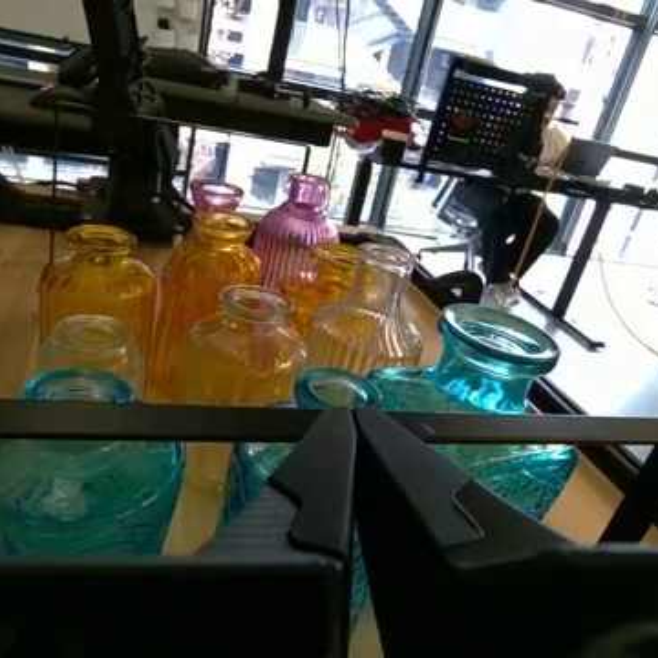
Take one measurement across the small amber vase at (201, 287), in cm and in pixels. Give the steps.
Real span ≈ 10.7 cm
Edge pixels: (149, 368), (246, 219)
Apparent span = √((246 - 149)² + (368 - 219)²) = 178 px
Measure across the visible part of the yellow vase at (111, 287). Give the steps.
Real span ≈ 6.0 cm
Edge pixels: (41, 277), (155, 294)
Apparent span = √((155 - 41)² + (294 - 277)²) = 115 px
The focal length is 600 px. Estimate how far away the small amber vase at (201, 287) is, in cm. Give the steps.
Distance = focal length · real span / apparent span = 600 · 10.7 / 178 = 36.1 cm
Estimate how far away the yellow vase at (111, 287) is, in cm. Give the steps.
Distance = focal length · real span / apparent span = 600 · 6.0 / 115 = 31.3 cm
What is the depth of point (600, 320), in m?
3.540
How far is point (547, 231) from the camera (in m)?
3.307
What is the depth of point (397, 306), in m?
0.306
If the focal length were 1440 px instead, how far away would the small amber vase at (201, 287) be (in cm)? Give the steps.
Distance = focal length · real span / apparent span = 1440 · 10.7 / 178 = 86.6 cm
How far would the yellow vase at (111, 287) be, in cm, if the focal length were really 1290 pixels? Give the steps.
Distance = focal length · real span / apparent span = 1290 · 6.0 / 115 = 67.3 cm
